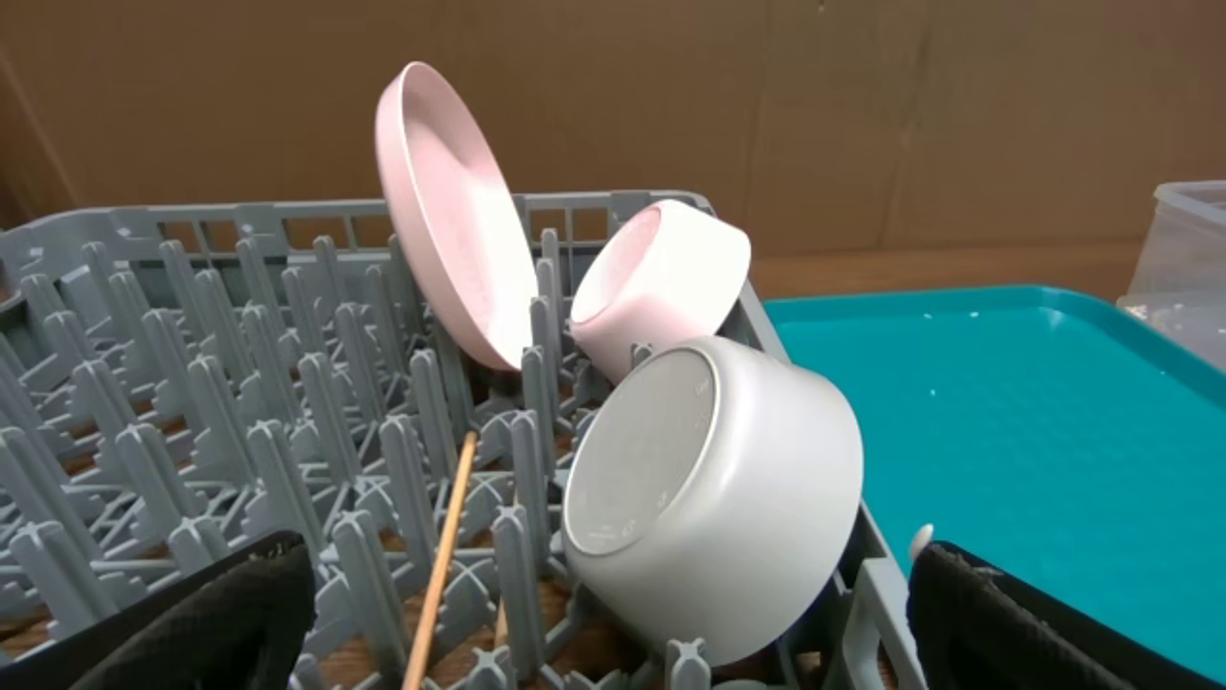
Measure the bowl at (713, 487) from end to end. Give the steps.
True size: about 10.0 cm
Edge pixels: (652, 641), (770, 356)
Apparent size = sqrt((770 - 652)^2 + (641 - 356)^2) = 308 px
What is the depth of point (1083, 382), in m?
0.418
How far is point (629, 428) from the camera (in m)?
0.229
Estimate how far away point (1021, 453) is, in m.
0.357
